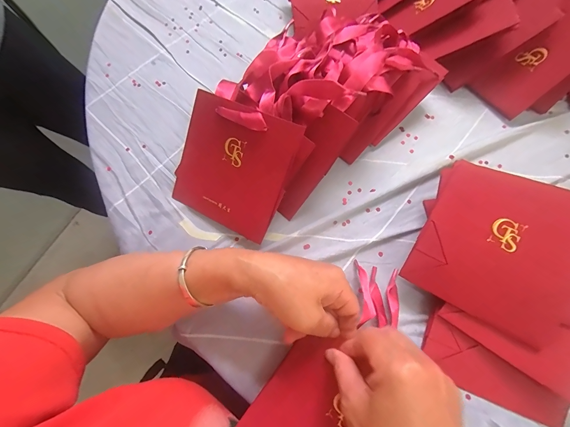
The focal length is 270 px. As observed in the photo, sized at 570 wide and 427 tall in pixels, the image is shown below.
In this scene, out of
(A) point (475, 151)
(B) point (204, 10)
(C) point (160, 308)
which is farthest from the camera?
(B) point (204, 10)

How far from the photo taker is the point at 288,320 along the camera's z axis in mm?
211

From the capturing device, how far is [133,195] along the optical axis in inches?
13.94

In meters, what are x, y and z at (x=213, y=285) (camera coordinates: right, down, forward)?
(-0.064, 0.064, 0.235)

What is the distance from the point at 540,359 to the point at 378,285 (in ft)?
0.514

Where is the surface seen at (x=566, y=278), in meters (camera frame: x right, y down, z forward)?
(0.273, 0.063, 0.259)

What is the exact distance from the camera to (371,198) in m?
0.338

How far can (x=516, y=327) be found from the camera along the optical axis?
0.849 ft

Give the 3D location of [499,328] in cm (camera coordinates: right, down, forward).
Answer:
(21.2, 11.4, 26.2)

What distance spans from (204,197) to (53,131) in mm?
548

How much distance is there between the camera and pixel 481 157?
14.73 inches

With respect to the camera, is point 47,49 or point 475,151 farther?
point 47,49

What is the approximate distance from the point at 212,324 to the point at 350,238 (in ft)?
0.623

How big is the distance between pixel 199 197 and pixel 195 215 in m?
0.025

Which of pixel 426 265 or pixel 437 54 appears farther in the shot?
pixel 437 54

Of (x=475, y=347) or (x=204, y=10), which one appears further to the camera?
(x=204, y=10)

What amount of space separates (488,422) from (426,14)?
0.539 metres

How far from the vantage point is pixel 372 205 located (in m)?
0.343

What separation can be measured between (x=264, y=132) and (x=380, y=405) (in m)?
0.256

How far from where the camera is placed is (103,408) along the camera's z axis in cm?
19.7

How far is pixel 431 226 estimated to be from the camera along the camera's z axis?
0.281m

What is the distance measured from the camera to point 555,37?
0.380m

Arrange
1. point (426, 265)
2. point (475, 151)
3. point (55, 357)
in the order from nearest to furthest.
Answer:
point (55, 357), point (426, 265), point (475, 151)
